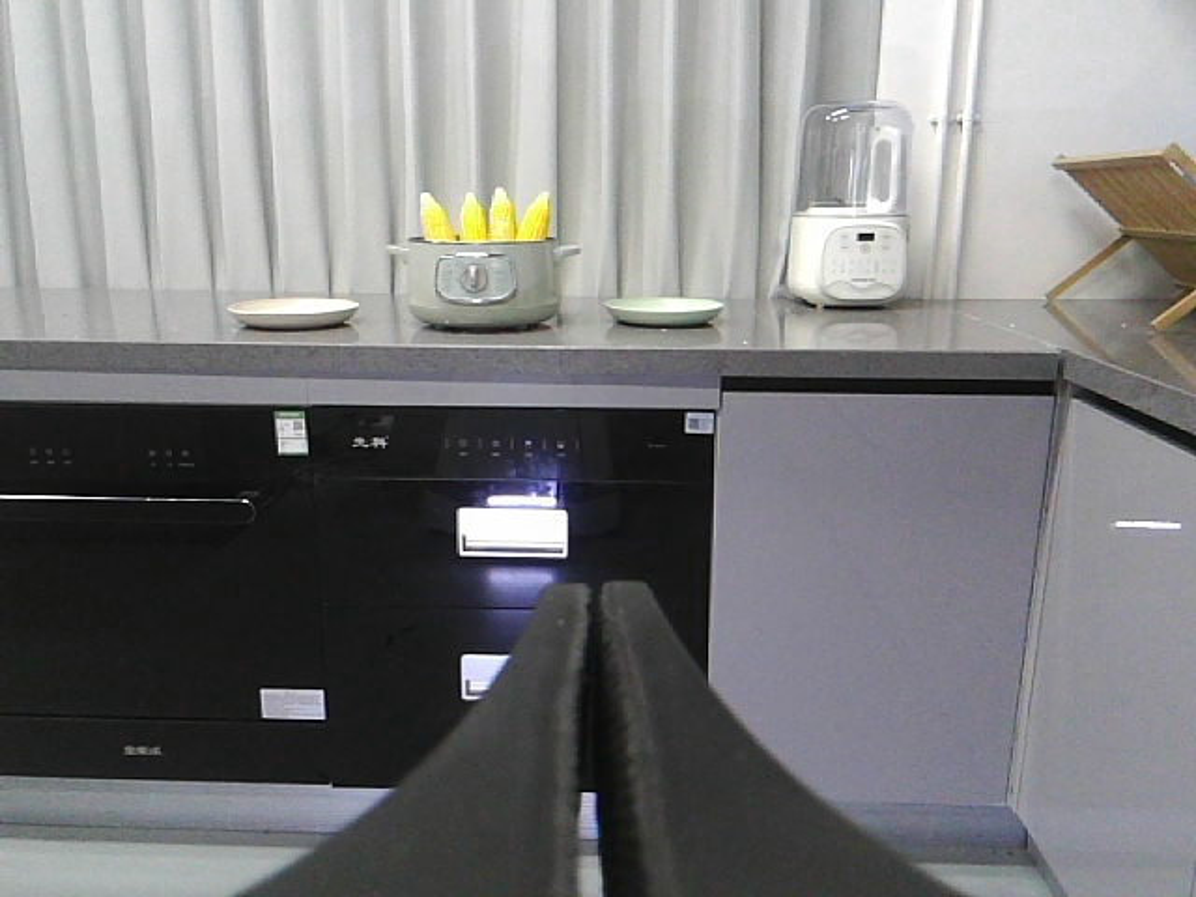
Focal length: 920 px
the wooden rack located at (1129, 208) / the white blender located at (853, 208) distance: 48.2 cm
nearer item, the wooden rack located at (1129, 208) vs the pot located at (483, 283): The pot
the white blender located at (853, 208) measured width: 21.4 cm
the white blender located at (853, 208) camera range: 168.9 cm
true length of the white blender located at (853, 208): 36.1 cm
